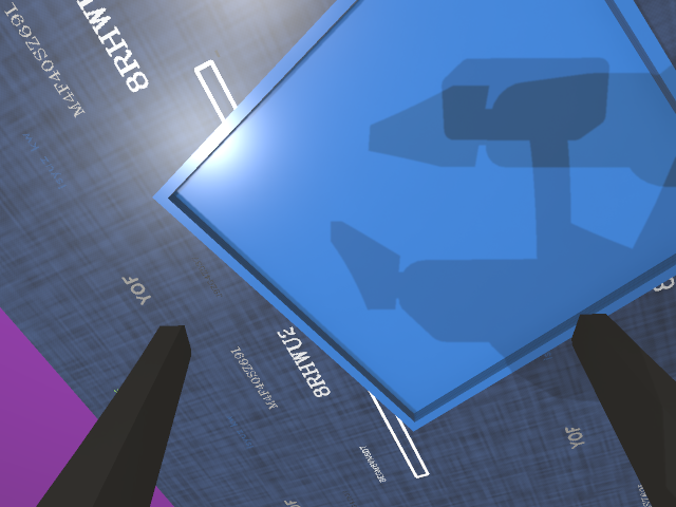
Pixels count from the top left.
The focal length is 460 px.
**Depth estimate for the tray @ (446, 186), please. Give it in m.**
0.224 meters

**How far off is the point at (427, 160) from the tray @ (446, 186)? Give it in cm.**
1.6 centimeters

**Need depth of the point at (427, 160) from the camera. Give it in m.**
0.219 meters

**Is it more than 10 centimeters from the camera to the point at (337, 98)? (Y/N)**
Y

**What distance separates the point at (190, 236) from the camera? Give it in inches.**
9.7 inches

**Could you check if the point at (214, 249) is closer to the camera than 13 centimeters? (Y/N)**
N

